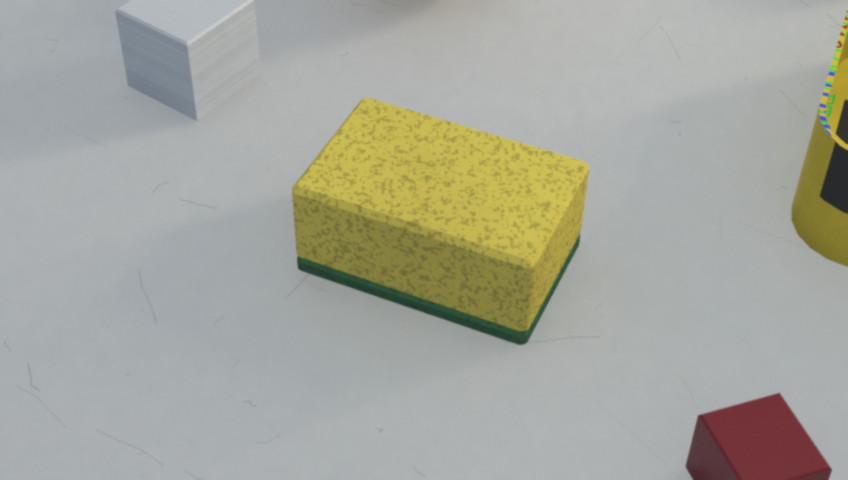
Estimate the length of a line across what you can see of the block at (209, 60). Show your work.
Real size ≈ 5.4 cm
Edge pixels: (124, 60), (259, 60)
Size in the image = 259 - 124 = 135 px
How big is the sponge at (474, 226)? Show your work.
Real size ≈ 9.9 cm
Edge pixels: (306, 169), (571, 259)
Size in the image = sqrt((571 - 306)^2 + (259 - 169)^2) = 280 px
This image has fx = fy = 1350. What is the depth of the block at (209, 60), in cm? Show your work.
Depth = focal length * real size / size in the image = 1350 * 5.4 / 135 = 54.0 cm
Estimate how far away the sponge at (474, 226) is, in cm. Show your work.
Depth = focal length * real size / size in the image = 1350 * 9.9 / 280 = 47.7 cm
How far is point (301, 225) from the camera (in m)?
0.468
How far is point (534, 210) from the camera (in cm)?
45.2
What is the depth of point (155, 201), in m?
0.512
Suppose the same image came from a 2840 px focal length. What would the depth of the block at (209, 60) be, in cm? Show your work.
Depth = focal length * real size / size in the image = 2840 * 5.4 / 135 = 113.6 cm
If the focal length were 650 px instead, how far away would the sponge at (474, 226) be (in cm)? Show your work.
Depth = focal length * real size / size in the image = 650 * 9.9 / 280 = 23.0 cm
